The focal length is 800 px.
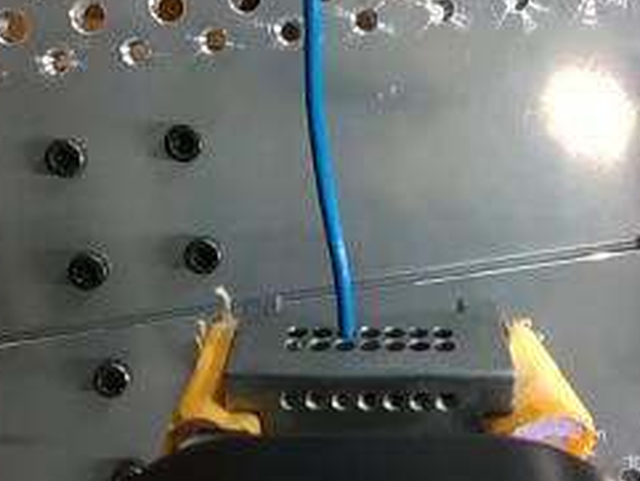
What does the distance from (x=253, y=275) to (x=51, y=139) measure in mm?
63

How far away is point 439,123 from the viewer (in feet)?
0.702

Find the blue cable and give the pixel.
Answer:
(325, 142)

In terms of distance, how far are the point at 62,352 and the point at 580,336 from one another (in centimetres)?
14.5

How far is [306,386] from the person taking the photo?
111 mm

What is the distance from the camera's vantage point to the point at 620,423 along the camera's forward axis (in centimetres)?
23.0

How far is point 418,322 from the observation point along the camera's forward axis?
0.123 meters

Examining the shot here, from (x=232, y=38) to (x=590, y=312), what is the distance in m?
0.124

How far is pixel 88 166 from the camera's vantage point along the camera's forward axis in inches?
8.44

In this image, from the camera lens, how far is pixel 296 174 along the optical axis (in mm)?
216

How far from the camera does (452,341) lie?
118mm

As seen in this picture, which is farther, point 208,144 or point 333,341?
point 208,144

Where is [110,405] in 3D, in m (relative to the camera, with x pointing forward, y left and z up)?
(0.226, 0.058, -0.046)

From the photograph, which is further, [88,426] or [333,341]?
[88,426]

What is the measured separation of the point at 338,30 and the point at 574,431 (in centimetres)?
13.1

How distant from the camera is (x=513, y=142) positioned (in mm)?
215

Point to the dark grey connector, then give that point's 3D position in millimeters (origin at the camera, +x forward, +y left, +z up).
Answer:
[367, 362], at (113, -7, -17)

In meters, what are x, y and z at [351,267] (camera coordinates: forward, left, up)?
(0.220, -0.009, -0.007)
